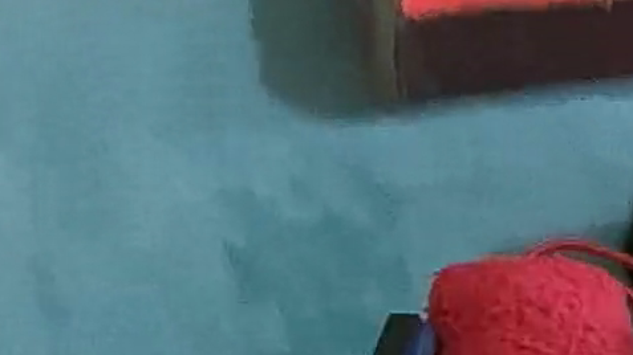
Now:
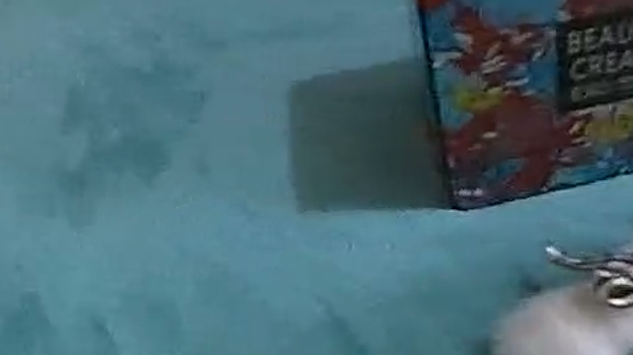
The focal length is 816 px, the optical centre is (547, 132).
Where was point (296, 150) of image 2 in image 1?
hidden
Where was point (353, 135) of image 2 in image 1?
hidden
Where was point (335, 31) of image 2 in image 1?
[512, 194]
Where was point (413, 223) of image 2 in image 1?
out of view
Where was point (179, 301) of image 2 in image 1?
out of view
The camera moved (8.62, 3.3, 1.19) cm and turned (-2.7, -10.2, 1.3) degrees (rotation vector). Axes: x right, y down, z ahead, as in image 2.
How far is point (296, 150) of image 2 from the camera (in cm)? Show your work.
Same point in image 1: hidden, so can't triangulate
Estimated depth ≈ 17.7 cm
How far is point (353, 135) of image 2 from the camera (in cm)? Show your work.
Same point in image 1: hidden, so can't triangulate
Estimated depth ≈ 18.0 cm
